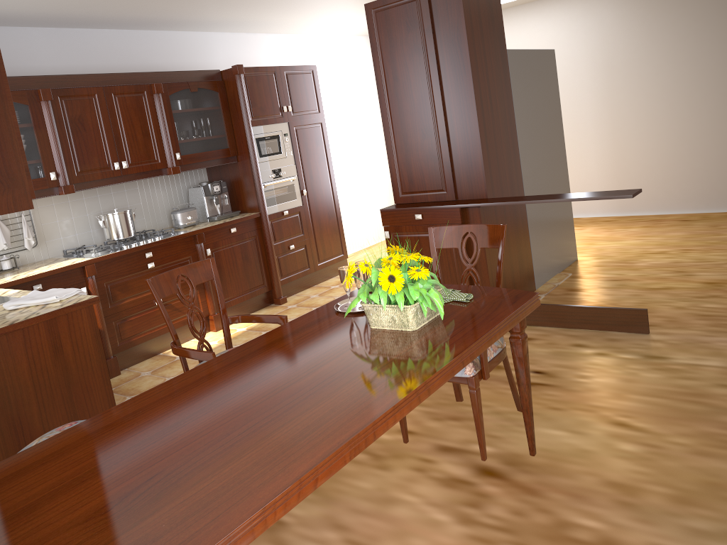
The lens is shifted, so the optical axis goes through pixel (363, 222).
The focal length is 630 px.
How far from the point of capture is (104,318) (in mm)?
4185

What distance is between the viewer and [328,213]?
6021 mm

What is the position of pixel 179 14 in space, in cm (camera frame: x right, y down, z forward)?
(-141, -160, 482)

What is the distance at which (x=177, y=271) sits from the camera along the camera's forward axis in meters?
2.52

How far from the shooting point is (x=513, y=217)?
437cm

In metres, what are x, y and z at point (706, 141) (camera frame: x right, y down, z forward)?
(3.41, -0.80, 6.23)

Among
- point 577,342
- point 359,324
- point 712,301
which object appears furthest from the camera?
point 712,301

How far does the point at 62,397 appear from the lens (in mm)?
2723

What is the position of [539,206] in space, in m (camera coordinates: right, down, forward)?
(1.32, -0.12, 4.73)

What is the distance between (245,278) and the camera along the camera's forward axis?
17.0 feet

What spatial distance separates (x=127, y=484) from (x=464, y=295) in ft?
4.01

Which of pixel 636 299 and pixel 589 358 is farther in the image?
pixel 636 299

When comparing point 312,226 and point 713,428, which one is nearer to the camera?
point 713,428

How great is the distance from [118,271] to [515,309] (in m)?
3.20

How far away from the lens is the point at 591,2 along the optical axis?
6.59m

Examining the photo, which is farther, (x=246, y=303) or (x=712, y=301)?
(x=246, y=303)

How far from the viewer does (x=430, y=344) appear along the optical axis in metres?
1.74

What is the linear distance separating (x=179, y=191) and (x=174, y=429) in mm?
4163

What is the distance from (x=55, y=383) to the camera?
2.70 m

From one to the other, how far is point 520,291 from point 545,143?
3.03m

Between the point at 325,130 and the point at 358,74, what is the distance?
1.64 metres

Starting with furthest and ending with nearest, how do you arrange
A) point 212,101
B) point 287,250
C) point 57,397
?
point 287,250, point 212,101, point 57,397

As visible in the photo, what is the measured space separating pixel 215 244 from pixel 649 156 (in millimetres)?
4555
